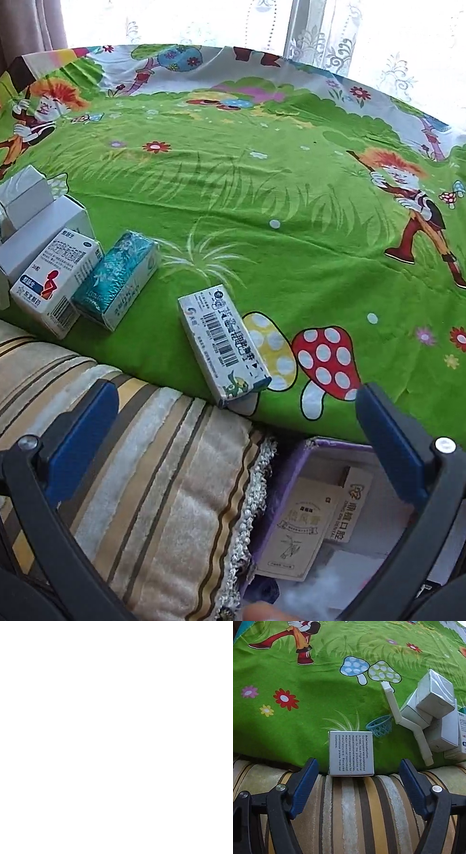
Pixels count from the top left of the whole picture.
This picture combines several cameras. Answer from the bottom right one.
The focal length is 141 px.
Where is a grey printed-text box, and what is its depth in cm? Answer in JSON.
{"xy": [351, 753], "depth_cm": 12.3}
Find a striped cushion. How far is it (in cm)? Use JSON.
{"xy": [361, 815], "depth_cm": 9.9}
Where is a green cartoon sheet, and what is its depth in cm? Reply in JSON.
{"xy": [306, 688], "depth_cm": 18.3}
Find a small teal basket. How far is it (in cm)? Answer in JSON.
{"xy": [379, 725], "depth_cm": 16.2}
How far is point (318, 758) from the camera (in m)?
0.15
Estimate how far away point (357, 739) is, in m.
0.13
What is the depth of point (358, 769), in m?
0.12
